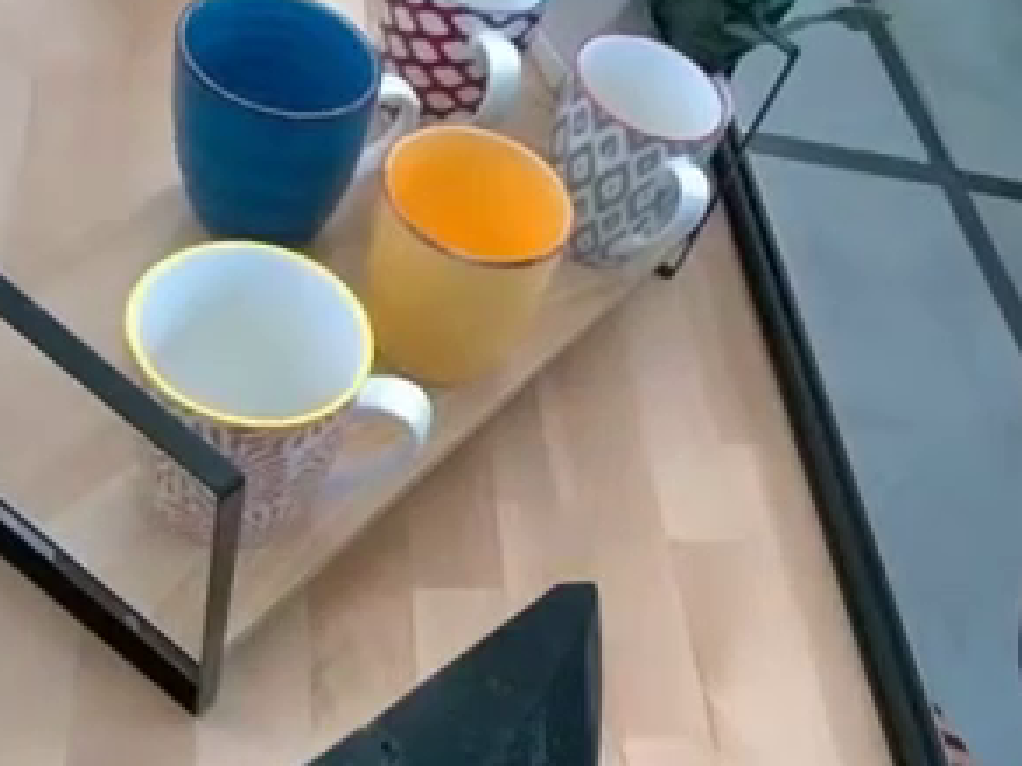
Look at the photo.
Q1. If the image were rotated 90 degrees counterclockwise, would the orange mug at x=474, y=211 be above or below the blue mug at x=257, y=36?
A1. above

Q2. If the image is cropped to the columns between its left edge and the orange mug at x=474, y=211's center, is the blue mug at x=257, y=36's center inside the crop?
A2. yes

